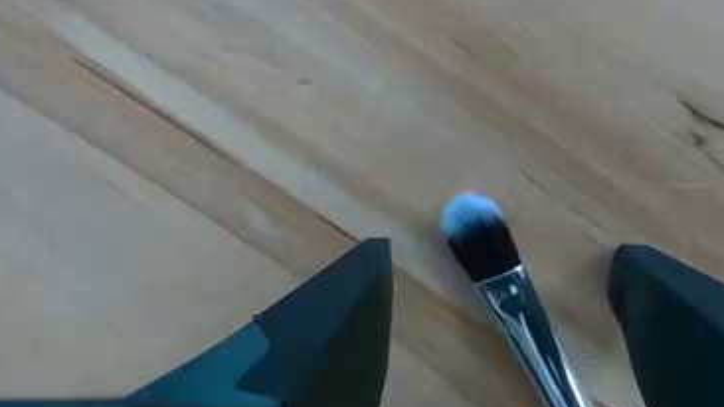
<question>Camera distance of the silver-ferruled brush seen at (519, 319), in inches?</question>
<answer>4.1 in</answer>
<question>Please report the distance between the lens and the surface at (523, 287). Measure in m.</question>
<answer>0.104 m</answer>
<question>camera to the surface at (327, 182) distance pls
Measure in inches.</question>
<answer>4.4 in</answer>
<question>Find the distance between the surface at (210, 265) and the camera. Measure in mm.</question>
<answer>121 mm</answer>
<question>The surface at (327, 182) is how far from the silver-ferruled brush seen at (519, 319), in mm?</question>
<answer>40 mm</answer>
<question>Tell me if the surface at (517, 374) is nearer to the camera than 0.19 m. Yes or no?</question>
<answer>yes</answer>
